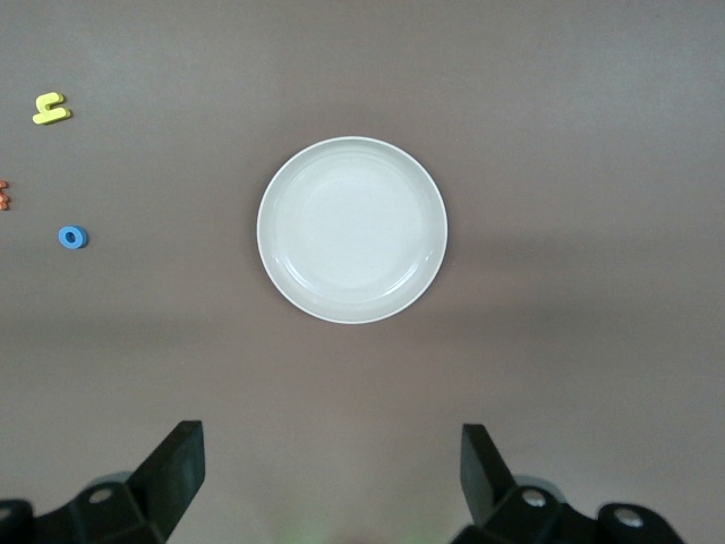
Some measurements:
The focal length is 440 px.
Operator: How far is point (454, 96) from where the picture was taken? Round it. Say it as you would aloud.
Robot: seventeen inches
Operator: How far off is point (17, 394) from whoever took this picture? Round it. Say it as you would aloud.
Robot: twenty inches
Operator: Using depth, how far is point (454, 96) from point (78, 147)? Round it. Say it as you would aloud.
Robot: fifteen inches
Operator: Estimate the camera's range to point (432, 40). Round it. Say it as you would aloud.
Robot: seventeen inches
